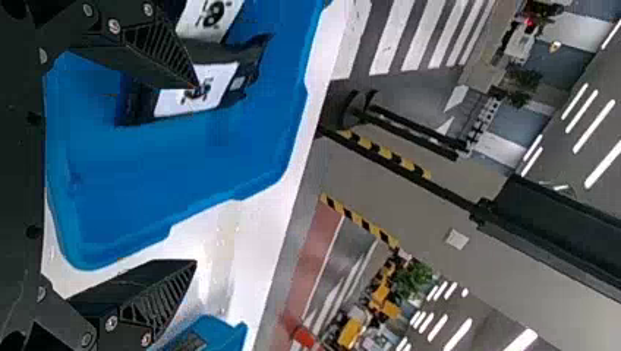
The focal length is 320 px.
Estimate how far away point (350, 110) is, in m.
2.504
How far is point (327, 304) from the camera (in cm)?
583.8
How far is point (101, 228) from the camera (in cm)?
24.0
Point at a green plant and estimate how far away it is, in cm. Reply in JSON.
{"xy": [412, 278], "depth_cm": 1018.6}
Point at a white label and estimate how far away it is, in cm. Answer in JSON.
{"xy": [179, 101], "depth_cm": 26.0}
